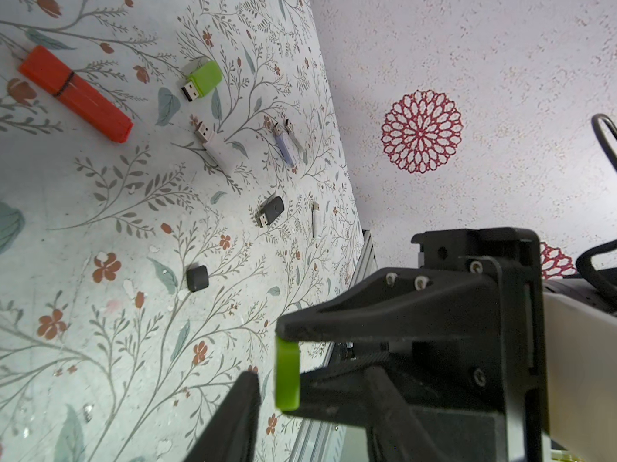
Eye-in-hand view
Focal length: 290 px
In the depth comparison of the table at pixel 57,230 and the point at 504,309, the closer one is the point at 504,309.
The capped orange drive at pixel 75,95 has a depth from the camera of 167 mm.
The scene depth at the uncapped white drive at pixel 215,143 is 268 mm.
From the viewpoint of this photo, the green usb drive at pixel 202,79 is 263 mm away.
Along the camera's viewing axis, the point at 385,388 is 80 mm out.
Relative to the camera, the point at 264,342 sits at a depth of 313 mm.
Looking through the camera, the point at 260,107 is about 357 mm away.
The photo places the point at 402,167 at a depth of 701 mm.
